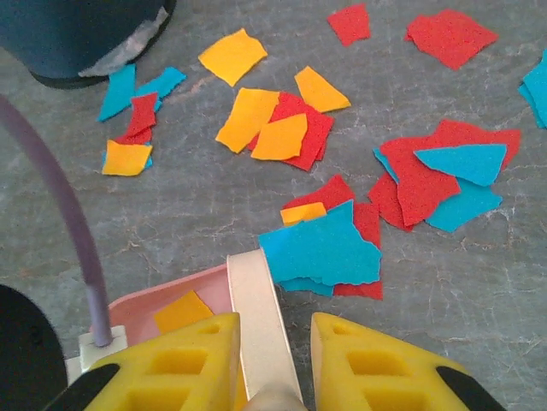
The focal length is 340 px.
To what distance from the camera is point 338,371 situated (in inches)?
2.47

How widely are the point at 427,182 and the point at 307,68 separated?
167 millimetres

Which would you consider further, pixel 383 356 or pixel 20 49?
pixel 20 49

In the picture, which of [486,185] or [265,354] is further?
[486,185]

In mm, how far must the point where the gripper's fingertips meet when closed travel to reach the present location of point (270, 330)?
69

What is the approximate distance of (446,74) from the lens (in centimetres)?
30.0

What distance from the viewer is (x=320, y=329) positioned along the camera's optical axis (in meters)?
0.080

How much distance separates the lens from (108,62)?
0.391 m

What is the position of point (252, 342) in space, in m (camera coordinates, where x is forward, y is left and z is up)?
(0.155, 0.011, -0.065)

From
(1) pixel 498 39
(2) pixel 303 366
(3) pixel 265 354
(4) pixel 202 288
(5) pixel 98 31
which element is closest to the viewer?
(3) pixel 265 354

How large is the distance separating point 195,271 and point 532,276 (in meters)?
0.257

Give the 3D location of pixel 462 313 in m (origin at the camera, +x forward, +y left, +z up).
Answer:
(0.233, -0.131, -0.078)

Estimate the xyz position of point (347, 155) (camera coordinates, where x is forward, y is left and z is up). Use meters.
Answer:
(0.296, -0.062, 0.042)

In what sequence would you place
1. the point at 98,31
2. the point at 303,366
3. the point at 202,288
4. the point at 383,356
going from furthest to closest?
the point at 98,31 → the point at 202,288 → the point at 303,366 → the point at 383,356

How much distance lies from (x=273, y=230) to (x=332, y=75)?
0.543 ft

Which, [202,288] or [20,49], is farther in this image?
[20,49]

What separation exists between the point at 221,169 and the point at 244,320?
0.189 meters

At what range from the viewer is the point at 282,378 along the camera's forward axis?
148mm

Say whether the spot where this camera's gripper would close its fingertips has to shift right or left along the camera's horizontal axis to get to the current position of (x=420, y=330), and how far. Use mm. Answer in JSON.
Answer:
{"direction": "right", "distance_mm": 102}

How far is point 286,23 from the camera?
0.368 m

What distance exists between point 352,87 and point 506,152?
0.466 ft

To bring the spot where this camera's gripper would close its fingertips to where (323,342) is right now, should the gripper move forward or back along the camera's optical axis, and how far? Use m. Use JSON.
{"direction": "back", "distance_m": 0.019}

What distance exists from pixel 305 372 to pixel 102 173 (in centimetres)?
28.4

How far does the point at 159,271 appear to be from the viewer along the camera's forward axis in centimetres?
30.1

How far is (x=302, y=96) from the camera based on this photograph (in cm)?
32.7

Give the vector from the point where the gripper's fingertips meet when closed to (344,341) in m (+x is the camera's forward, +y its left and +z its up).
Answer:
(-0.020, -0.014, 0.005)

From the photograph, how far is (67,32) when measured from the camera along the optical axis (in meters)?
0.350
